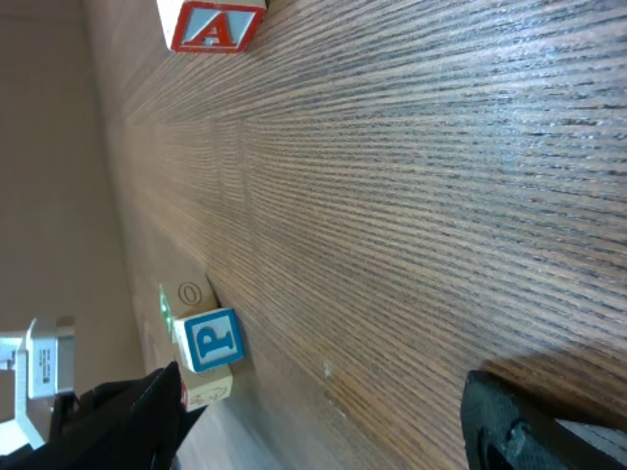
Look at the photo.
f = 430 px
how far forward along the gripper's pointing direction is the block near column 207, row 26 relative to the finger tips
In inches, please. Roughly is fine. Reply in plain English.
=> Counting only the direction the gripper points, the block near column 207, row 26 is ahead of the jaw tips by 4 in.
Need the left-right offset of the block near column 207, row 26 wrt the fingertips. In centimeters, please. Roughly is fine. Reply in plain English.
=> To line the gripper up with the block near column 207, row 26, it needs to move 4 cm left.
